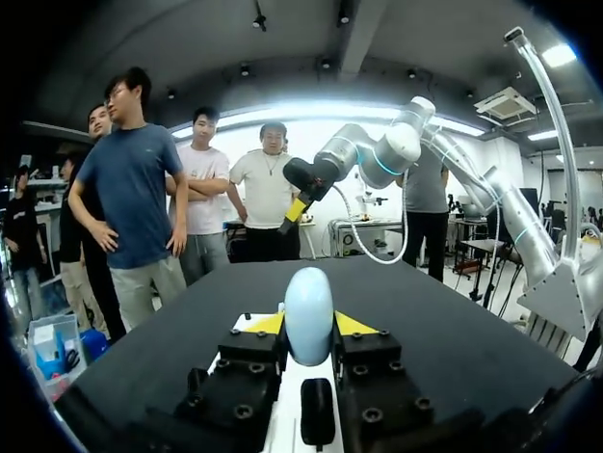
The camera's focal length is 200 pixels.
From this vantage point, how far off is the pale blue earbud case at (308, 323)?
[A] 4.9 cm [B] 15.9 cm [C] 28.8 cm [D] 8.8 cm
D
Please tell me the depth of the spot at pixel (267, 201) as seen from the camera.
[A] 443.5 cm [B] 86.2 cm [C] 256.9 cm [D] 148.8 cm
D
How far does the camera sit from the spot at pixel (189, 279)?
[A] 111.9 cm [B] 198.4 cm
A
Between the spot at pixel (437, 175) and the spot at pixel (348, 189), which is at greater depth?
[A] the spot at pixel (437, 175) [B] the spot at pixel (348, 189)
B
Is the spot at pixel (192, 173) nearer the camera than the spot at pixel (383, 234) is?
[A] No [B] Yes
B
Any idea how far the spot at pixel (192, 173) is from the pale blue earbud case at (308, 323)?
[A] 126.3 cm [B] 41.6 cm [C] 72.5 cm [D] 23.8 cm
A
